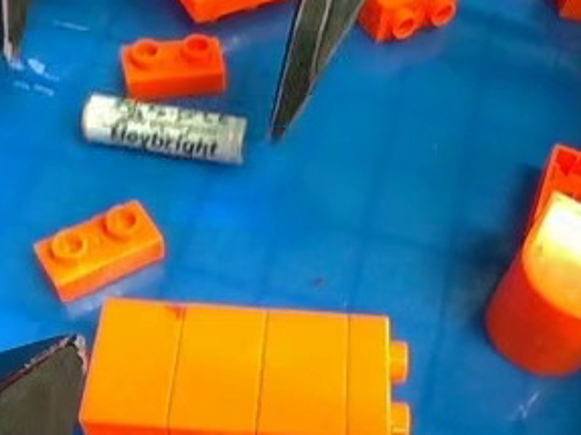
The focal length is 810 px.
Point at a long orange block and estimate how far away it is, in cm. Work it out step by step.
Pixel: (235, 379)
Endpoints: (174, 377), (257, 384)
Span in pixels = √((257 - 174)² + (384 - 377)²) = 83 px
Physical span ≈ 1.7 cm
Depth = focal length · physical span / span in pixels = 810 · 1.7 / 83 = 16.6 cm
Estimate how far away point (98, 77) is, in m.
0.243
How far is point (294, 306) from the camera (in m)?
0.208
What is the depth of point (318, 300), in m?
0.210
